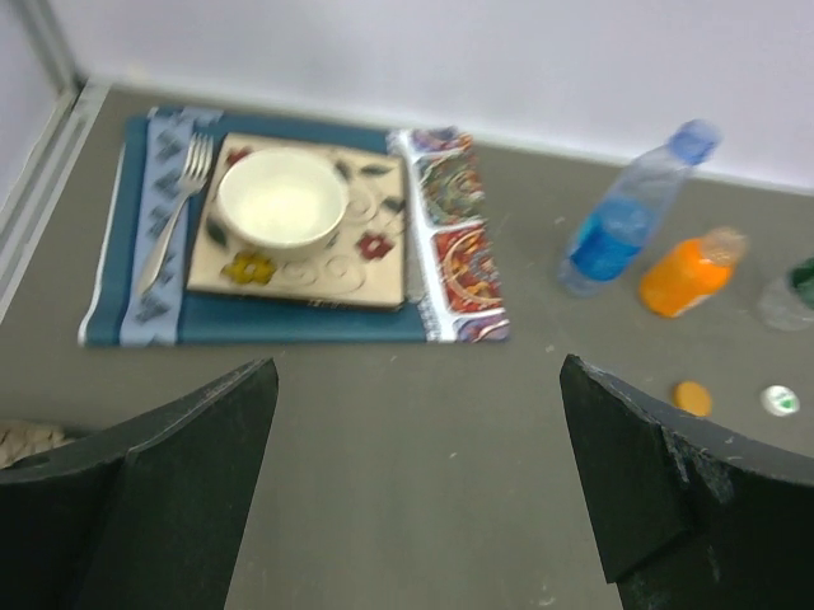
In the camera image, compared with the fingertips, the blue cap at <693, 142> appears higher.
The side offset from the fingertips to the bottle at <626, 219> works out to 19.6 centimeters to the right.
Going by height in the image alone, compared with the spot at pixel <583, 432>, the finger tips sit higher.
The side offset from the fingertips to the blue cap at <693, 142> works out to 22.4 centimeters to the right.
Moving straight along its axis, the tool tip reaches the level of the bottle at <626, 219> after 28.2 centimeters.
